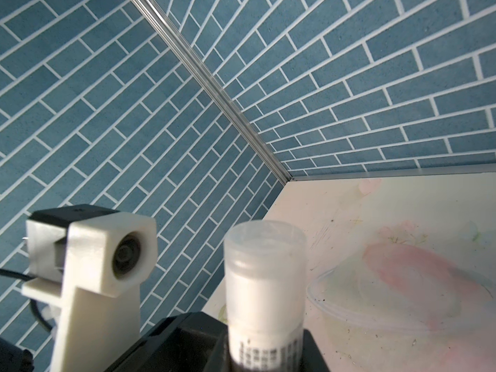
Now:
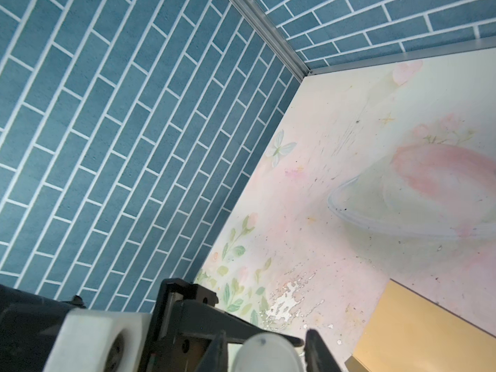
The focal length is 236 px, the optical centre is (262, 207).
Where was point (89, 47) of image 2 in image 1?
[107, 139]
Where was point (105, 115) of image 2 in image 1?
[104, 193]
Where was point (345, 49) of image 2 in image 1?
[320, 165]
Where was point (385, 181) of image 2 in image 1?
[359, 274]
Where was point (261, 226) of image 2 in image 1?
hidden
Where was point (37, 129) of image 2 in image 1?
[34, 198]
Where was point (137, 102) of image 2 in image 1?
[137, 186]
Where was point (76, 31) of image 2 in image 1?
[100, 126]
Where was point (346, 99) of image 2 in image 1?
[322, 202]
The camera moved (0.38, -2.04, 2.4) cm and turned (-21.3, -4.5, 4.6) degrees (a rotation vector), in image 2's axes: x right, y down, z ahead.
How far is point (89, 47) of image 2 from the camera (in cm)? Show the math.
Match in image 1: (107, 139)
Lens distortion: small, but non-square pixels can throw off triangulation
Estimated depth ≈ 49.2 cm
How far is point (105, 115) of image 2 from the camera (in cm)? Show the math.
Match in image 1: (104, 193)
Lens distortion: small, but non-square pixels can throw off triangulation
Estimated depth ≈ 53.9 cm
